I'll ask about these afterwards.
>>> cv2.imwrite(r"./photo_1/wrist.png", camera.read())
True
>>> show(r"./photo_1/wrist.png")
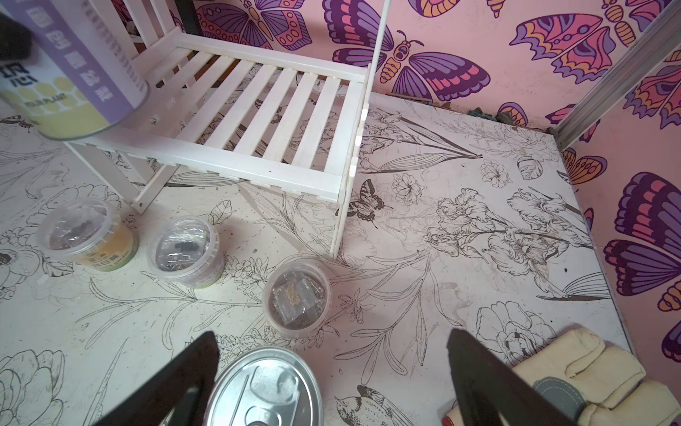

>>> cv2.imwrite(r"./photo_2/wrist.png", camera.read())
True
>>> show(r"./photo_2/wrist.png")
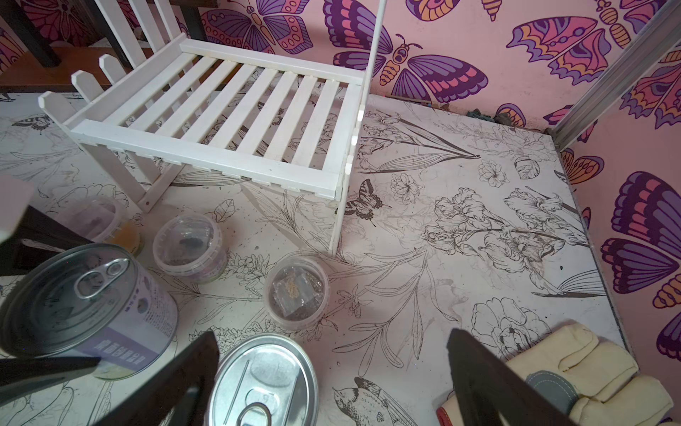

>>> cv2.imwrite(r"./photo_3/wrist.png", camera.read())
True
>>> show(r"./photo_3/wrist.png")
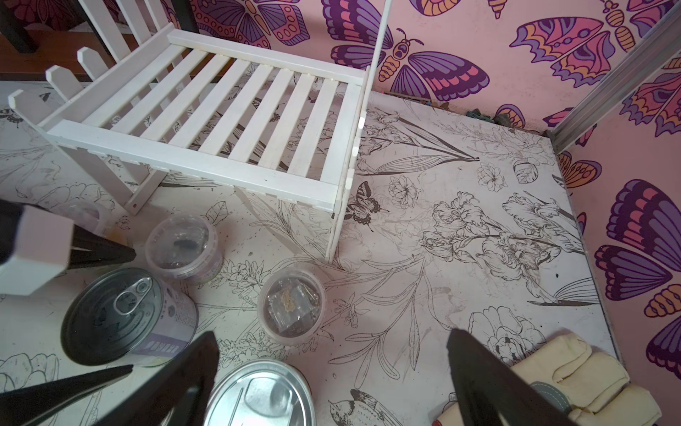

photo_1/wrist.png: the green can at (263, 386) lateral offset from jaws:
Left: 4.7 cm.
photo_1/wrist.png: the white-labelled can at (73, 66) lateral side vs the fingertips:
Left.
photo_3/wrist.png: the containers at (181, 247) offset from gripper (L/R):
Left: 17.0 cm.
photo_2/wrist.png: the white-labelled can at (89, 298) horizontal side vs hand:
Left.
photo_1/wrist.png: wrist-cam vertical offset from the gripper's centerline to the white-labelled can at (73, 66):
Up: 9.5 cm.
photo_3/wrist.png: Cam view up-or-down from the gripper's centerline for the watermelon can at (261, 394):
Down.
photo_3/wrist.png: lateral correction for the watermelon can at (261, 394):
Left.
